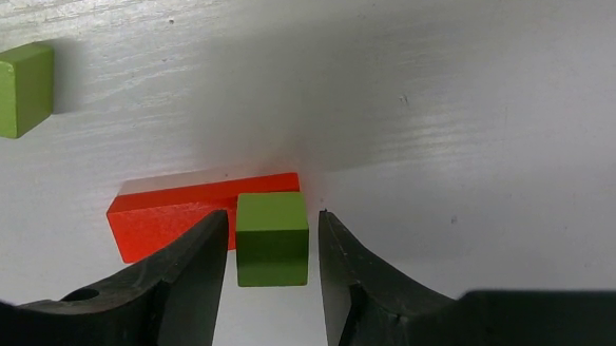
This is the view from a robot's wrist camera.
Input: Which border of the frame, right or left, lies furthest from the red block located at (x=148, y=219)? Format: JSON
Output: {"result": "right"}
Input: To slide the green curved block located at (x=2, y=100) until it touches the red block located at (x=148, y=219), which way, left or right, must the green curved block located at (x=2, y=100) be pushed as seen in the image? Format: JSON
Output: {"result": "right"}
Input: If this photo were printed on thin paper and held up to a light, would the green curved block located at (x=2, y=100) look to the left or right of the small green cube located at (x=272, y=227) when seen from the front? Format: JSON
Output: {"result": "left"}
